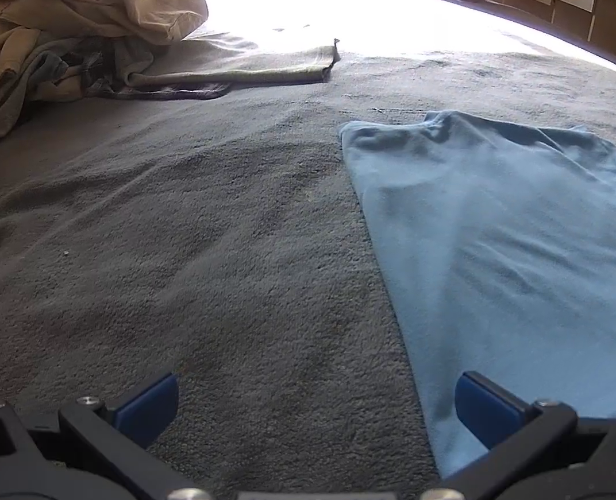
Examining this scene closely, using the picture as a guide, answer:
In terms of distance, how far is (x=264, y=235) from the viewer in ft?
0.85

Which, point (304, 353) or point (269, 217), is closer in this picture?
point (304, 353)

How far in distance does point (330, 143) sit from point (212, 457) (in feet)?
0.83

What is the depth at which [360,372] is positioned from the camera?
7.23 inches

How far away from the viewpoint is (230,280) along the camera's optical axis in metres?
0.23

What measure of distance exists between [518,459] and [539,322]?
0.483ft

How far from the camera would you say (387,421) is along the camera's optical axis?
165 mm

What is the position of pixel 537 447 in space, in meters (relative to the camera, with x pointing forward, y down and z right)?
(0.068, 0.038, 0.045)

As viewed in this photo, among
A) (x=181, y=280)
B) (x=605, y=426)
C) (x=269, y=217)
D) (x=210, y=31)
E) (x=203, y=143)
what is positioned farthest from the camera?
(x=210, y=31)

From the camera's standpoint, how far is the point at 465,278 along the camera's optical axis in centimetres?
21.4

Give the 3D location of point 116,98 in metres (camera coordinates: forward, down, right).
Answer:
(0.489, -0.197, -0.244)

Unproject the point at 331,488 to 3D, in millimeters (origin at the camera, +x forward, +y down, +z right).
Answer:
(145, 90, 9)

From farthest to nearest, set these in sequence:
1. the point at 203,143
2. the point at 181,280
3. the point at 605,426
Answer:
the point at 203,143, the point at 181,280, the point at 605,426

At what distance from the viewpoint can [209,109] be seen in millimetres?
410

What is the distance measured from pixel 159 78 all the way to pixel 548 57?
64.0 cm

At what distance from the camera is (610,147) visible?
304 millimetres

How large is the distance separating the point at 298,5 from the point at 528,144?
78.1cm

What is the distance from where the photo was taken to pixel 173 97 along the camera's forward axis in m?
0.47

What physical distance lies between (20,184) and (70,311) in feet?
0.62

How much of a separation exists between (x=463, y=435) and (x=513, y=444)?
94 millimetres

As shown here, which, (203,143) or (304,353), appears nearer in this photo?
(304,353)

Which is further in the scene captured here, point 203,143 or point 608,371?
point 203,143

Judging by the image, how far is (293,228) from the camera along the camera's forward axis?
0.26m
